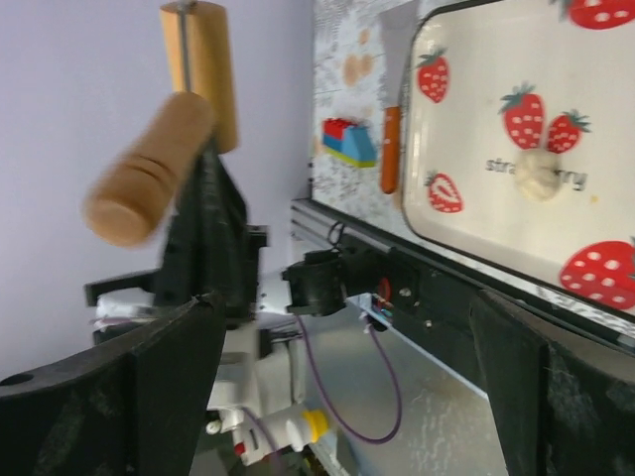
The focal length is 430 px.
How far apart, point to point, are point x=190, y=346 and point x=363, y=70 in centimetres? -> 58.9cm
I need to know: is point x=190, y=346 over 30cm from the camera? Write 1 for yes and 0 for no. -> 0
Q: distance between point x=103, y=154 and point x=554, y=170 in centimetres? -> 66.2cm
